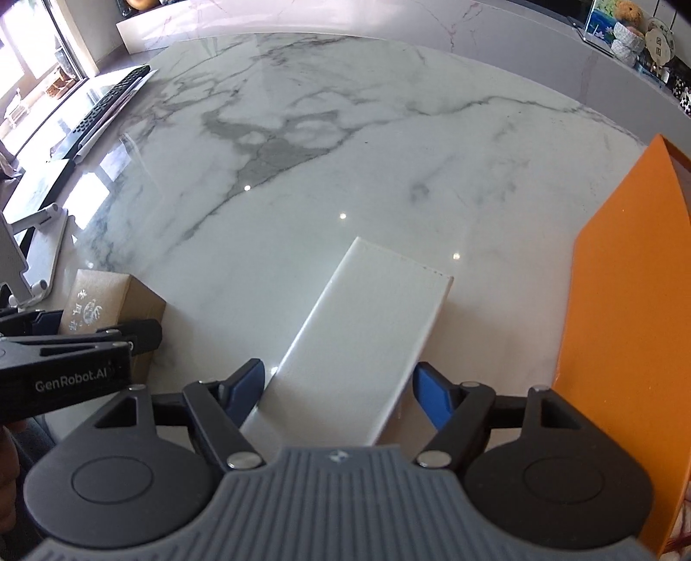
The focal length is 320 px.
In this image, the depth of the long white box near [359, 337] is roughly 5.2 inches.
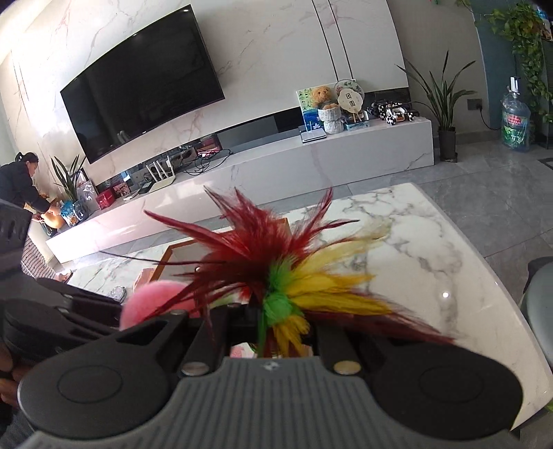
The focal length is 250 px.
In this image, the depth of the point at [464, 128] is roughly 59.2 inches.
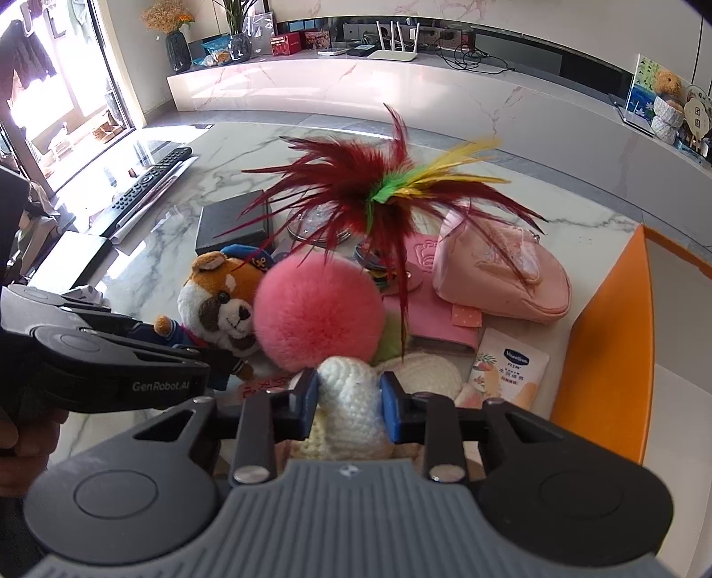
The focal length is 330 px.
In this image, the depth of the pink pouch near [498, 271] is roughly 8.5 inches.
